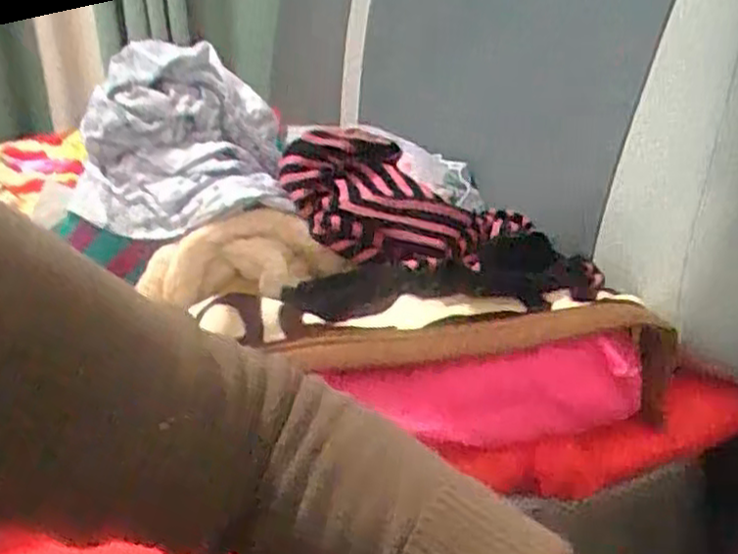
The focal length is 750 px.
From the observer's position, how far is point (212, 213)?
0.608m

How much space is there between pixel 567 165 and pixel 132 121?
0.415m

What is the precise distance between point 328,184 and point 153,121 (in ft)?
0.566

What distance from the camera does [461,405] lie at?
0.477 m

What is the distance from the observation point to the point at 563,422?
469 mm

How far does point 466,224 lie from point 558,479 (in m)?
0.228

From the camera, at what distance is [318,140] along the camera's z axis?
25.42 inches

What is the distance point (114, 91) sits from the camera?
66.7 centimetres

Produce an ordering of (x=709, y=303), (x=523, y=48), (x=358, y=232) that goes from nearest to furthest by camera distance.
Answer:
(x=523, y=48) → (x=358, y=232) → (x=709, y=303)

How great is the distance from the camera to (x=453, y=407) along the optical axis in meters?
0.478

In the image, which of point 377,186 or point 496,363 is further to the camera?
point 377,186

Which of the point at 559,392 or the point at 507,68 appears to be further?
the point at 507,68

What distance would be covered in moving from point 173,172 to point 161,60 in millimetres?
117

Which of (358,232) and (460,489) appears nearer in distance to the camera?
(460,489)

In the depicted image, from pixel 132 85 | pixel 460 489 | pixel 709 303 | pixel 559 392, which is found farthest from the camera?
pixel 709 303

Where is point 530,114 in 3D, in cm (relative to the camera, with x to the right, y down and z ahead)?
(14.1, -14.3, 65.5)

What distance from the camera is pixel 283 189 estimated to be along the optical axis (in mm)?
622

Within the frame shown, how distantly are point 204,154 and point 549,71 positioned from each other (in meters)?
0.297

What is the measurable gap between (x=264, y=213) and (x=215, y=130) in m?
0.111

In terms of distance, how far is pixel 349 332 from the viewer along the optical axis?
0.488 metres

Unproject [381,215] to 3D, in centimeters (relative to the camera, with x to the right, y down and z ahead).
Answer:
(1.0, -4.8, 59.0)

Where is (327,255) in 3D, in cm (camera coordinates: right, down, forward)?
(-3.3, -1.7, 60.0)

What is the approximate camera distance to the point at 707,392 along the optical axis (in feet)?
1.643
